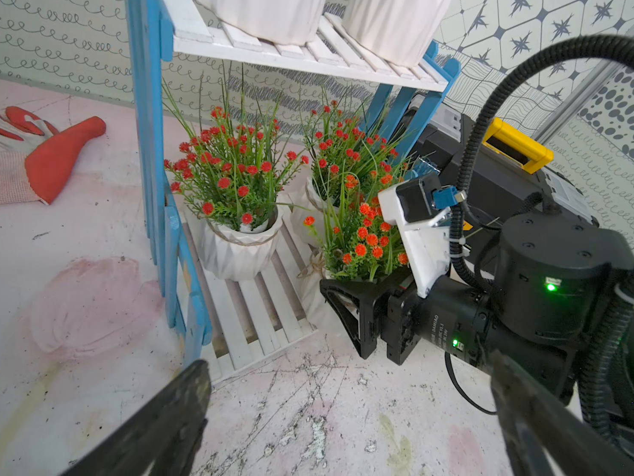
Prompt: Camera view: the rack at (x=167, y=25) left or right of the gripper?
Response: My answer: left.

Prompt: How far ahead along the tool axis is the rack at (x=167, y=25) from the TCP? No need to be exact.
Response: Approx. 114 mm.

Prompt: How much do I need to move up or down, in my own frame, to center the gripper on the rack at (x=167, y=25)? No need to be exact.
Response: Should be 102 mm up.

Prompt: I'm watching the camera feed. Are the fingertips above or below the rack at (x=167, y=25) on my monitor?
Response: The fingertips appear below the rack at (x=167, y=25) in the shot.

